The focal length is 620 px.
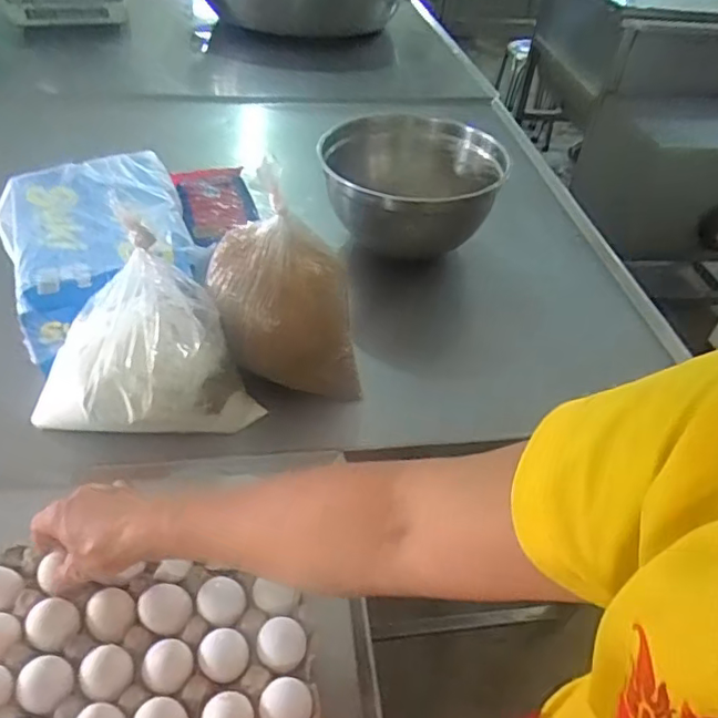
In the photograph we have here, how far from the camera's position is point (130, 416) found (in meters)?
0.712

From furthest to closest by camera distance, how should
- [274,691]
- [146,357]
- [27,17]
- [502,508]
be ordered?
[27,17] → [146,357] → [274,691] → [502,508]

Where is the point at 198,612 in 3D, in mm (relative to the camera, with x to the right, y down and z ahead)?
(-143, 226, 553)

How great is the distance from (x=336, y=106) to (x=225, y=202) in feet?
2.220

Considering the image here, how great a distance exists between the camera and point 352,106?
1629mm

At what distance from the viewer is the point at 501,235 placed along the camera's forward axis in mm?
1108

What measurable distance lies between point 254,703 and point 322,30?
187.4 cm

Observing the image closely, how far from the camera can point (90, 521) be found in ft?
1.666

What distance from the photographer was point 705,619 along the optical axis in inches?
7.50

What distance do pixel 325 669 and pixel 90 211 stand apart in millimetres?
707

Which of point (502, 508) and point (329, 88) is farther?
point (329, 88)

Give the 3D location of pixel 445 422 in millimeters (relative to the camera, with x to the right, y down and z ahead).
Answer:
(134, 98, 955)

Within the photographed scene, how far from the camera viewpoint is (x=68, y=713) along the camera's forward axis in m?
0.490

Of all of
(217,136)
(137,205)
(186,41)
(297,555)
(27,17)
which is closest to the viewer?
(297,555)

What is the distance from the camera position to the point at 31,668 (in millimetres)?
488

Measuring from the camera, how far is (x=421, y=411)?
0.949 meters

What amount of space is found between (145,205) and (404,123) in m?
0.504

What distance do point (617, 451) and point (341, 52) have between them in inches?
81.49

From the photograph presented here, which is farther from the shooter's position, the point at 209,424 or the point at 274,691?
the point at 209,424

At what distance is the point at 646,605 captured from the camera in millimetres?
208

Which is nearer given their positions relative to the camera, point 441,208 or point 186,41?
point 441,208

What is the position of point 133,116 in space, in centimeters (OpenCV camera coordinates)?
(-55.4, -59.5, 152.4)

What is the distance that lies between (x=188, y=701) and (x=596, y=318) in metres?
0.801
